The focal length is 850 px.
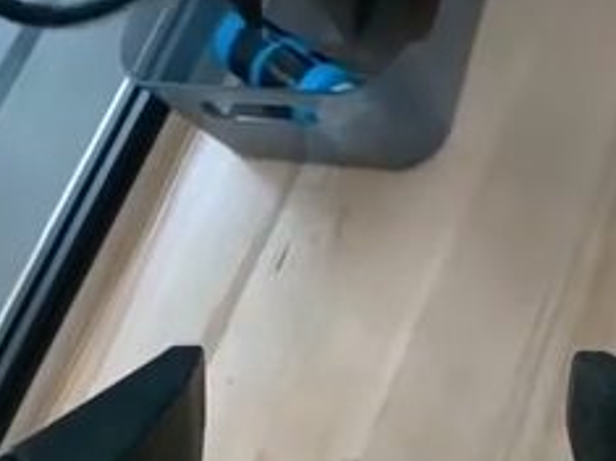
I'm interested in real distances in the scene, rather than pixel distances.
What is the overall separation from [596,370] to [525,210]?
0.27 m

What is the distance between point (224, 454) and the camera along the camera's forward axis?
0.38 meters

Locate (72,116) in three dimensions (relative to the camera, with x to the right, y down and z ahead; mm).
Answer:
(-487, -235, 1767)

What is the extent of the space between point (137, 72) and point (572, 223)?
201mm

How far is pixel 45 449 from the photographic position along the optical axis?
0.247 ft

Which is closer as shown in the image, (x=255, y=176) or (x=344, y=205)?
(x=344, y=205)

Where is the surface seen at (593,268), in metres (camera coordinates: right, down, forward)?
(0.115, 0.016, 0.342)

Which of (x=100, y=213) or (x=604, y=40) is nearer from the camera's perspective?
(x=604, y=40)

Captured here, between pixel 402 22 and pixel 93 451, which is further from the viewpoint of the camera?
pixel 402 22

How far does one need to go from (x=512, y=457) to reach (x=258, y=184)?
0.603 ft

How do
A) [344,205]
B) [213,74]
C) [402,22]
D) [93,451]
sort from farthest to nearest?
1. [213,74]
2. [344,205]
3. [402,22]
4. [93,451]

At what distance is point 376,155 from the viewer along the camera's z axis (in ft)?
1.28

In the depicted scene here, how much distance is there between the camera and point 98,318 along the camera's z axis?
43.8cm

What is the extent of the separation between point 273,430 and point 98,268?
14.3 centimetres

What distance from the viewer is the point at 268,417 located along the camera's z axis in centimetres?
37.5

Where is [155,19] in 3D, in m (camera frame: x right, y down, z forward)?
(-0.072, -0.100, 0.408)

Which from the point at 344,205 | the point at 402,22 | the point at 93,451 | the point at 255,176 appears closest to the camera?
the point at 93,451

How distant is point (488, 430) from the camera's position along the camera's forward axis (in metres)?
0.33

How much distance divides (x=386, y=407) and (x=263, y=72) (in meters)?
0.17

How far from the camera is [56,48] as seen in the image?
188.3 centimetres

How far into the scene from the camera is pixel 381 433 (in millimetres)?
351

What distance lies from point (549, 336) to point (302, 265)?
0.12 meters

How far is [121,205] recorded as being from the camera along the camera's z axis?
18.19 inches
